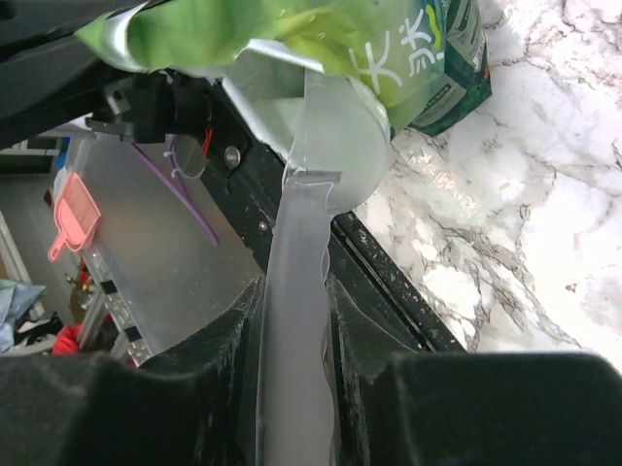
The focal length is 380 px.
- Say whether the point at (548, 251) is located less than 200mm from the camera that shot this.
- nope
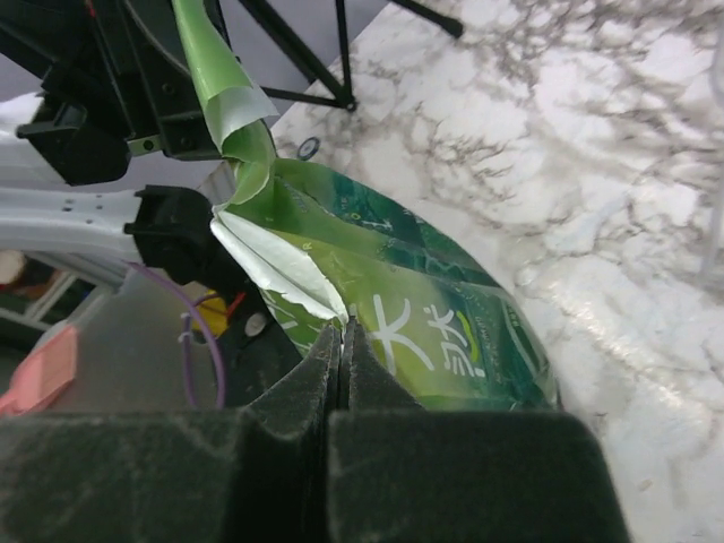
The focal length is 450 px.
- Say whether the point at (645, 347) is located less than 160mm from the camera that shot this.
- nope
